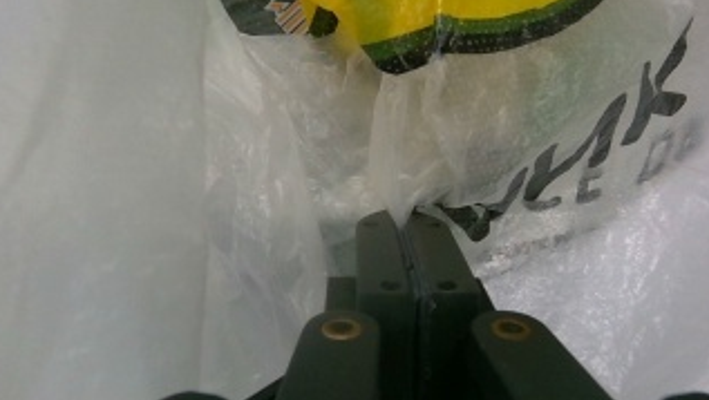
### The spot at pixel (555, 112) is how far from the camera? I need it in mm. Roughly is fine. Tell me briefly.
Roughly 127 millimeters.

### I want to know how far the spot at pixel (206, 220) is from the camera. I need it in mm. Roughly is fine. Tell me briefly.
About 147 millimeters.

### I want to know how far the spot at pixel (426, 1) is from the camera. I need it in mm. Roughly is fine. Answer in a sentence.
The depth is 100 millimeters.

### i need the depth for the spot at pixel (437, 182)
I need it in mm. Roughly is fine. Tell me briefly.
Approximately 121 millimeters.

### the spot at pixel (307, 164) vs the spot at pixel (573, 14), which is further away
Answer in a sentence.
The spot at pixel (307, 164) is further.

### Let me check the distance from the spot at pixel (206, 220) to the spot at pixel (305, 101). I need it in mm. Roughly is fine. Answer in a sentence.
It comes to 47 millimeters.

